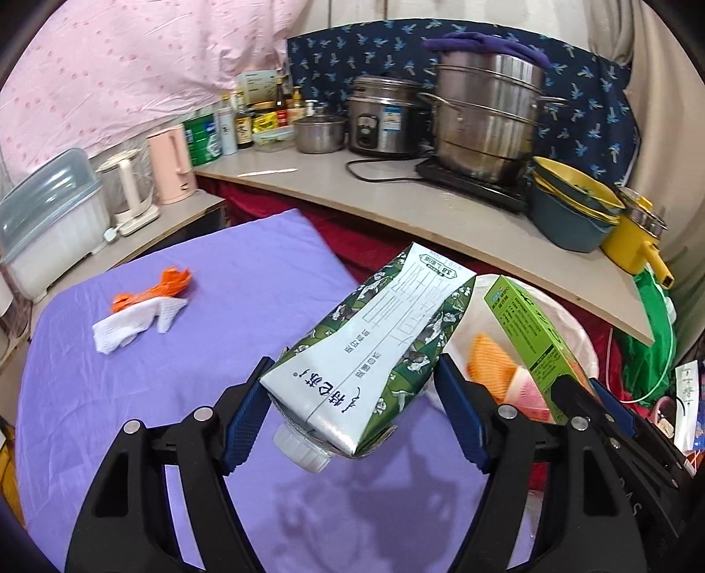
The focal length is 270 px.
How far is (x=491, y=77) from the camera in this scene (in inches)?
14.38

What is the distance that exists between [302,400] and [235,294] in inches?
12.44

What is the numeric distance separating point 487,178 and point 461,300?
0.535 meters

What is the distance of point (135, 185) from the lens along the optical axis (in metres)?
0.511

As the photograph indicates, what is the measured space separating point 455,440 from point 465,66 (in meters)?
0.627

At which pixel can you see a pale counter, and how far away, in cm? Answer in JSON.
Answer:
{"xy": [396, 206], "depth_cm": 50.4}

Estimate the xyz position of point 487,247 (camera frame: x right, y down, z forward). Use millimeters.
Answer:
(223, -64, 409)

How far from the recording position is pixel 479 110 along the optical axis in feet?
1.399

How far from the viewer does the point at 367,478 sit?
0.198 meters

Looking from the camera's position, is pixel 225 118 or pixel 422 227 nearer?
pixel 422 227

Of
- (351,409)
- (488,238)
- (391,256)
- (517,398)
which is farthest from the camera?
(391,256)

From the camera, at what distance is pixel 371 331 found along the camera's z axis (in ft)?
0.371

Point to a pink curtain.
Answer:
(110, 66)

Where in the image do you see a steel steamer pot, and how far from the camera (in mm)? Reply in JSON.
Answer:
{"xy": [484, 118], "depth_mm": 433}

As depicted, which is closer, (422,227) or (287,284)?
(287,284)

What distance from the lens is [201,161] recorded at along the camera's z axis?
788mm

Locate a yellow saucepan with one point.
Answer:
[635,243]

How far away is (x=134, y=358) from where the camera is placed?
0.264 metres

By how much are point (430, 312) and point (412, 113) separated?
2.460 ft

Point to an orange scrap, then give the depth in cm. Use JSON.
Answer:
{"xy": [162, 287], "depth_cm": 30.4}

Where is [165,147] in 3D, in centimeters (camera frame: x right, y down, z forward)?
(-55.5, -40.8, 57.9)

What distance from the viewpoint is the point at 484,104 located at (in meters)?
0.415

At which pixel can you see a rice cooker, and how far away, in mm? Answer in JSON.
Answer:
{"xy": [383, 118], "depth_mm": 656}
